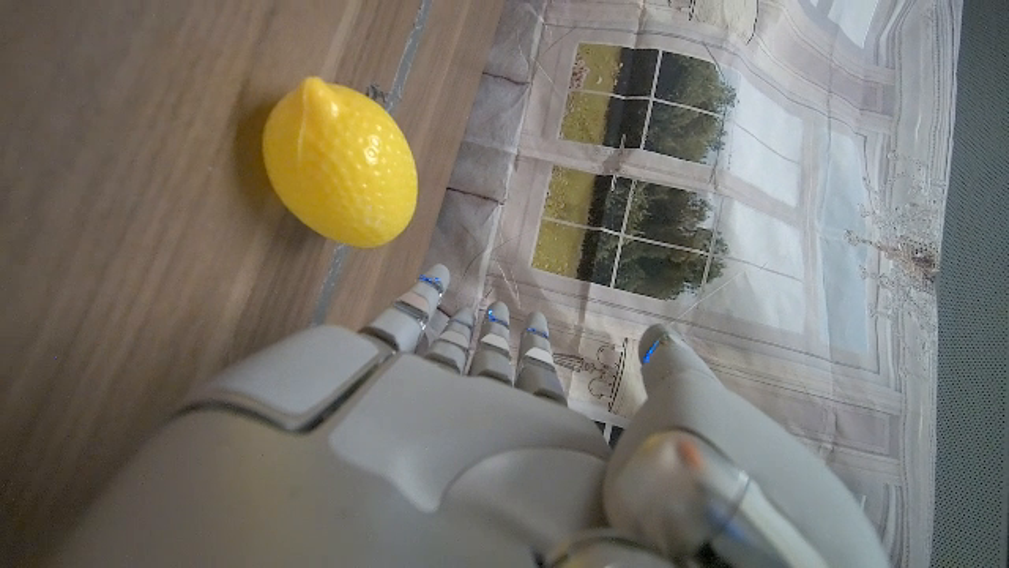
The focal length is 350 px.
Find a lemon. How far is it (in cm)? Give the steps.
Pixel: (341, 161)
Edges: (292, 214), (390, 116)
Size in the image = sqrt((390 - 292)**2 + (214 - 116)**2) = 139 px
True size ~ 5.5 cm
Depth = focal length * true size / size in the image = 350 * 5.5 / 139 = 13.8 cm
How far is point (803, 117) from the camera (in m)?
0.576
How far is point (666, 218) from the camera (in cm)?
50.6
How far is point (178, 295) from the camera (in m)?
0.124
